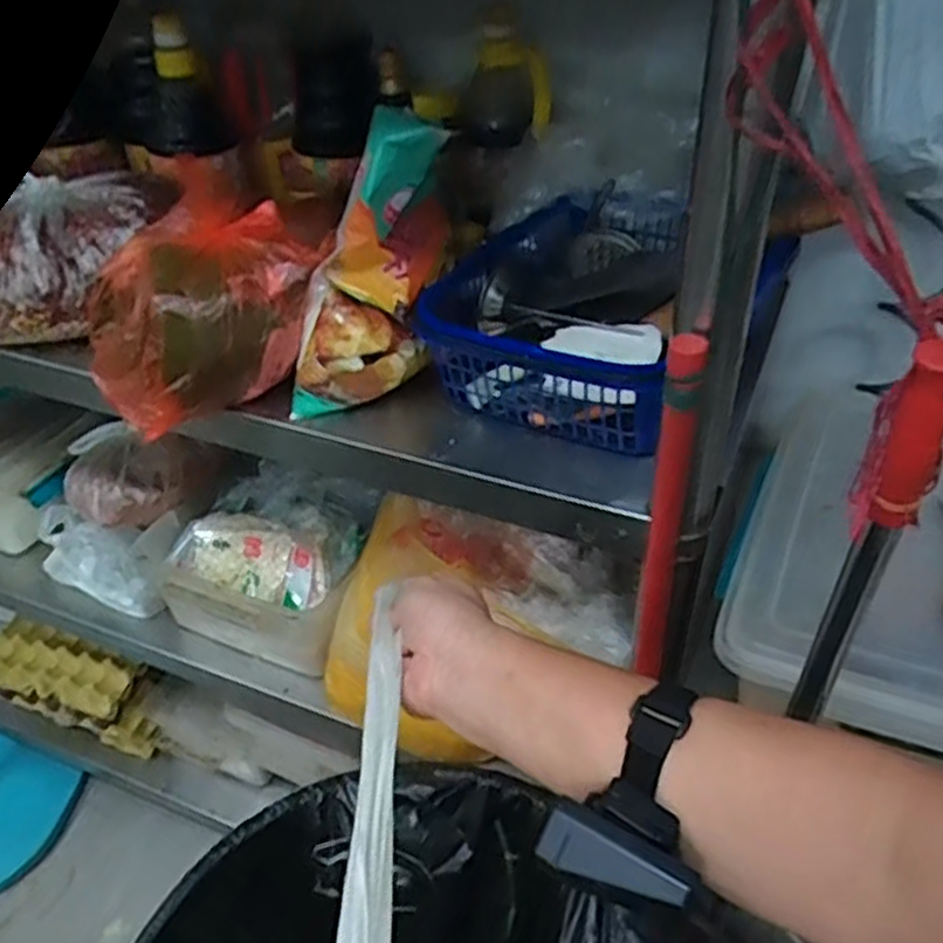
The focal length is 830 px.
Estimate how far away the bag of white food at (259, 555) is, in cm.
108.2
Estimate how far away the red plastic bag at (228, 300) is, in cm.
76.3
